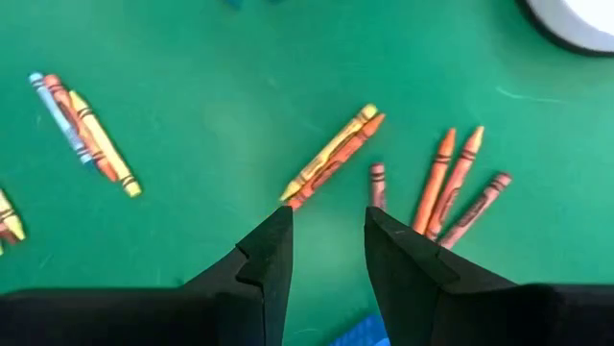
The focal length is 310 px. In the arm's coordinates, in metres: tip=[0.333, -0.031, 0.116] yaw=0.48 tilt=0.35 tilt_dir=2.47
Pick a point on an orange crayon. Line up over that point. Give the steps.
Orange crayon: at (444, 203)
Going straight down, the gripper lands at: (344, 188)
Offset right in the image ~ 0.070 m
Offset up in the image ~ -0.009 m
Image right, in the arm's axes = (cos(yaw), sin(yaw)) = (cos(0.48), sin(0.48)) = (0.887, 0.462)
Image up, in the arm's axes = (-sin(yaw), cos(yaw)) = (-0.462, 0.887)
Move = offset right * image right + offset up * image up = 0.070 * (0.887, 0.462) + (-0.009) * (-0.462, 0.887) = (0.066, 0.024) m
New position = tip + move = (0.333, -0.031) + (0.066, 0.024) = (0.399, -0.007) m
Distance to move = sqrt(0.066**2 + 0.024**2) = 0.070 m
Lined up before moving (within 0.02 m)? 0.070 >= 0.02, so no
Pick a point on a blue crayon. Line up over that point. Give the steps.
Blue crayon: at (75, 142)
Going straight down, the gripper lands at: (344, 188)
Offset right in the image ~ -0.202 m
Offset up in the image ~ 0.033 m
Image right, in the arm's axes = (cos(yaw), sin(yaw)) = (cos(0.48), sin(0.48)) = (0.887, 0.462)
Image up, in the arm's axes = (-sin(yaw), cos(yaw)) = (-0.462, 0.887)
Move = offset right * image right + offset up * image up = -0.202 * (0.887, 0.462) + 0.033 * (-0.462, 0.887) = (-0.194, -0.064) m
New position = tip + move = (0.333, -0.031) + (-0.194, -0.064) = (0.139, -0.095) m
Distance to move = sqrt((-0.194)**2 + (-0.064)**2) = 0.204 m
Lined up before moving (within 0.02 m)? 0.204 >= 0.02, so no
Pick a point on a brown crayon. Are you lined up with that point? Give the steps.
Brown crayon: at (502, 181)
Going straight down, the gripper lands at: (344, 188)
Offset right in the image ~ 0.107 m
Offset up in the image ~ 0.006 m
Image right, in the arm's axes = (cos(yaw), sin(yaw)) = (cos(0.48), sin(0.48)) = (0.887, 0.462)
Image up, in the arm's axes = (-sin(yaw), cos(yaw)) = (-0.462, 0.887)
Move = offset right * image right + offset up * image up = 0.107 * (0.887, 0.462) + 0.006 * (-0.462, 0.887) = (0.092, 0.055) m
New position = tip + move = (0.333, -0.031) + (0.092, 0.055) = (0.425, 0.024) m
Distance to move = sqrt(0.092**2 + 0.055**2) = 0.107 m
Lined up (within 0.02 m)? 0.107 >= 0.02, so no
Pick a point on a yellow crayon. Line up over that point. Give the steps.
Yellow crayon: at (130, 186)
Going straight down, the gripper lands at: (344, 188)
Offset right in the image ~ -0.158 m
Offset up in the image ~ -0.001 m
Image right, in the arm's axes = (cos(yaw), sin(yaw)) = (cos(0.48), sin(0.48)) = (0.887, 0.462)
Image up, in the arm's axes = (-sin(yaw), cos(yaw)) = (-0.462, 0.887)
Move = offset right * image right + offset up * image up = -0.158 * (0.887, 0.462) + (-0.001) * (-0.462, 0.887) = (-0.140, -0.074) m
New position = tip + move = (0.333, -0.031) + (-0.140, -0.074) = (0.193, -0.105) m
Distance to move = sqrt((-0.140)**2 + (-0.074)**2) = 0.158 m
Lined up before moving (within 0.02 m)? 0.158 >= 0.02, so no
